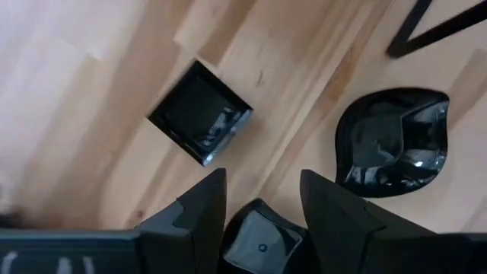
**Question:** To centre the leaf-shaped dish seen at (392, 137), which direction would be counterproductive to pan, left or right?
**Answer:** Left.

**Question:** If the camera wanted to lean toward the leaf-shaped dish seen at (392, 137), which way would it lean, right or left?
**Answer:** Right.

